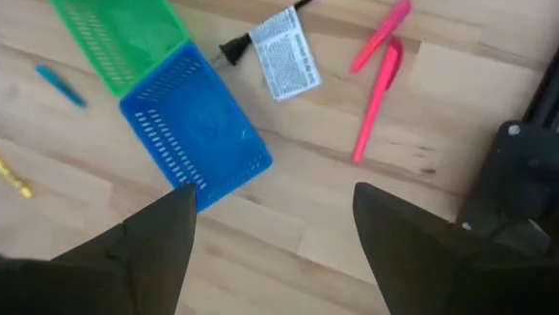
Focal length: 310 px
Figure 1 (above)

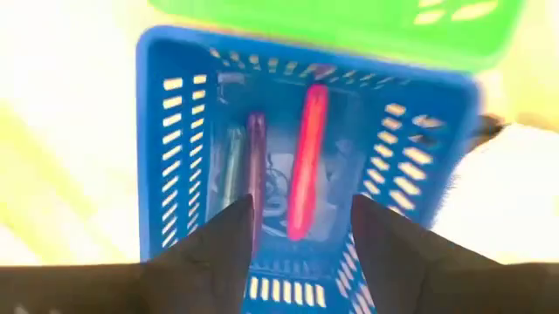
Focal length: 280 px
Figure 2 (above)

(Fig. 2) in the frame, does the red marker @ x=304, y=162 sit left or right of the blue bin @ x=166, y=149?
right
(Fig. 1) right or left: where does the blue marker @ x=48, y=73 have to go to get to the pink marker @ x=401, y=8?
right
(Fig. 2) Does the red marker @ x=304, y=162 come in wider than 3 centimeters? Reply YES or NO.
NO
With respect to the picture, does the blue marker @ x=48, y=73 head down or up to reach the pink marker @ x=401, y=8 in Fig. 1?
up
